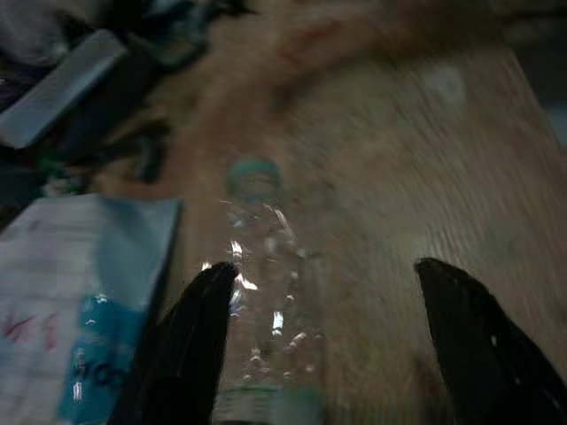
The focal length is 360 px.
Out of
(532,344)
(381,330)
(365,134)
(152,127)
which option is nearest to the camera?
(532,344)

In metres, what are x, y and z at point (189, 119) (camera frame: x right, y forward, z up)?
(-0.085, 0.314, 0.079)

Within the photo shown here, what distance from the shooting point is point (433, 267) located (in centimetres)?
10.1

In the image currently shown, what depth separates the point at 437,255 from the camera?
0.179 m

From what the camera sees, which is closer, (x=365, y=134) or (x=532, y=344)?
(x=532, y=344)

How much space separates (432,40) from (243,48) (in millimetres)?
168

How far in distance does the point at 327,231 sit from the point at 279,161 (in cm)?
6.7

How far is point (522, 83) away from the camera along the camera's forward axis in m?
0.210

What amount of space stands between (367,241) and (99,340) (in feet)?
0.504

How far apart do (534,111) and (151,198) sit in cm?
25.9

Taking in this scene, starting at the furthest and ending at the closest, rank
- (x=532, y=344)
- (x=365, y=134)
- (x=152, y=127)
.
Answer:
1. (x=152, y=127)
2. (x=365, y=134)
3. (x=532, y=344)

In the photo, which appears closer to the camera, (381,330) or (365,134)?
(381,330)

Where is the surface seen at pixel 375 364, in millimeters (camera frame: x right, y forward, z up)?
(40, 162, -69)

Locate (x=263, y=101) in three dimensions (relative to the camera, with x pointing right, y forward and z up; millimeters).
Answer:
(-19, 285, 87)

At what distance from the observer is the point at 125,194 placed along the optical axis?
299mm

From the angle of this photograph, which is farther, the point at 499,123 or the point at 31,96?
the point at 31,96

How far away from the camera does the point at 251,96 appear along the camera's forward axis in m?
0.295

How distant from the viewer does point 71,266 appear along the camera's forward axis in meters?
0.218

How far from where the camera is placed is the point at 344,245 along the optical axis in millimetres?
195

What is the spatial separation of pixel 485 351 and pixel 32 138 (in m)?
0.343

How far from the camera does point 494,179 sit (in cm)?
18.7

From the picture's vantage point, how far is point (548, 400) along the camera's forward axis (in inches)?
2.53

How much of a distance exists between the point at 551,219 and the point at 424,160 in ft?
0.222
